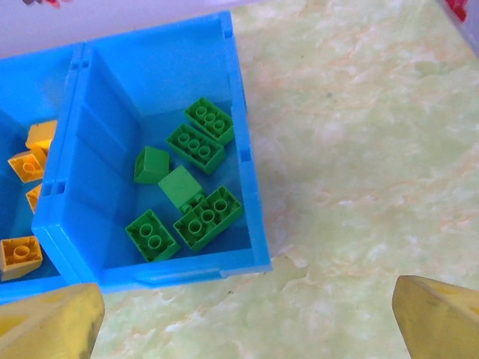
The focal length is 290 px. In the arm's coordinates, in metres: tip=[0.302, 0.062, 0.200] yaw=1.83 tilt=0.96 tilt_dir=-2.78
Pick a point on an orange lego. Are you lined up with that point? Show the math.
Orange lego: pixel (20, 253)
Spot straight below the gripper: (279, 326)
Offset right in the image ≈ -0.263 m
Offset up in the image ≈ 0.072 m
Image right, in the arm's axes = (cos(yaw), sin(yaw)) = (cos(1.83), sin(1.83)) = (-0.256, 0.967)
Image up, in the arm's axes = (-sin(yaw), cos(yaw)) = (-0.967, -0.256)
Move = offset right × image right + offset up × image up = -0.263 × (-0.256, 0.967) + 0.072 × (-0.967, -0.256) = (-0.002, -0.273) m
New position = tip + move = (0.302, 0.062) + (-0.002, -0.273) = (0.300, -0.211) m
Length of the move = √((-0.002)² + (-0.273)²) = 0.273 m
Lined up (within 0.02 m)? 0.273 ≥ 0.02, so no
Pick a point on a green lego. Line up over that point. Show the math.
Green lego: pixel (220, 209)
Spot straight below the gripper: (279, 326)
Offset right in the image ≈ -0.050 m
Offset up in the image ≈ 0.107 m
Image right, in the arm's axes = (cos(yaw), sin(yaw)) = (cos(1.83), sin(1.83)) = (-0.256, 0.967)
Image up, in the arm's axes = (-sin(yaw), cos(yaw)) = (-0.967, -0.256)
Move = offset right × image right + offset up × image up = -0.050 × (-0.256, 0.967) + 0.107 × (-0.967, -0.256) = (-0.091, -0.076) m
New position = tip + move = (0.302, 0.062) + (-0.091, -0.076) = (0.211, -0.014) m
Length of the move = √((-0.091)² + (-0.076)²) = 0.119 m
Lined up to begin with (within 0.02 m)? 0.119 ≥ 0.02, so no
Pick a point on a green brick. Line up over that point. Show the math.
Green brick: pixel (190, 143)
Spot straight below the gripper: (279, 326)
Offset right in the image ≈ -0.083 m
Offset up in the image ≈ 0.183 m
Image right, in the arm's axes = (cos(yaw), sin(yaw)) = (cos(1.83), sin(1.83)) = (-0.256, 0.967)
Image up, in the arm's axes = (-sin(yaw), cos(yaw)) = (-0.967, -0.256)
Move = offset right × image right + offset up × image up = -0.083 × (-0.256, 0.967) + 0.183 × (-0.967, -0.256) = (-0.156, -0.127) m
New position = tip + move = (0.302, 0.062) + (-0.156, -0.127) = (0.146, -0.065) m
Length of the move = √((-0.156)² + (-0.127)²) = 0.201 m
Lined up to begin with (within 0.02 m)? 0.201 ≥ 0.02, so no
